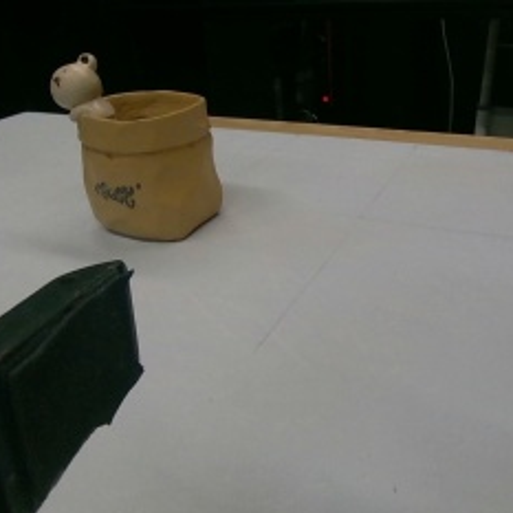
The width of the pot is 7.7 cm.
Looking through the camera, the pot is about 27.2 cm away.
